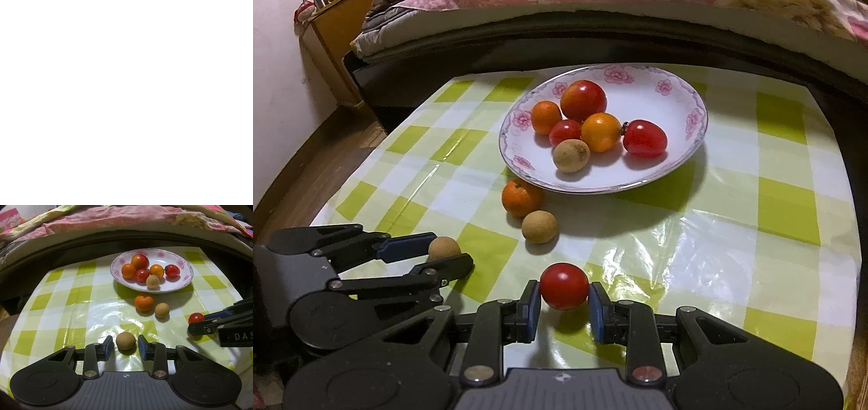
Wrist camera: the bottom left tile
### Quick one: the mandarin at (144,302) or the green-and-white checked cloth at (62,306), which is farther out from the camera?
green-and-white checked cloth

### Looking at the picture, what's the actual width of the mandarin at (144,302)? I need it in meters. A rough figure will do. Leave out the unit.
0.03

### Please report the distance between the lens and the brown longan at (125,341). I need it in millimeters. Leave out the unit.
150

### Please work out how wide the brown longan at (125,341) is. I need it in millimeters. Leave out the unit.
26

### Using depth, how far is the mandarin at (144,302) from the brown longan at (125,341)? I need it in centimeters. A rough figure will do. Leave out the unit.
7

